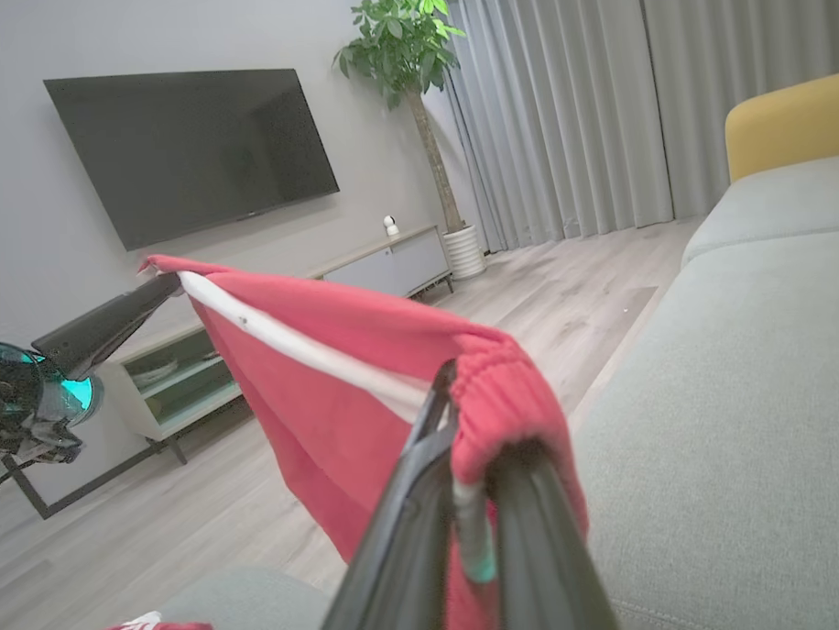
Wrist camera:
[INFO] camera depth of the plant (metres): 3.0
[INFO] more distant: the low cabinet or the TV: low cabinet
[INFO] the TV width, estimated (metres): 0.7
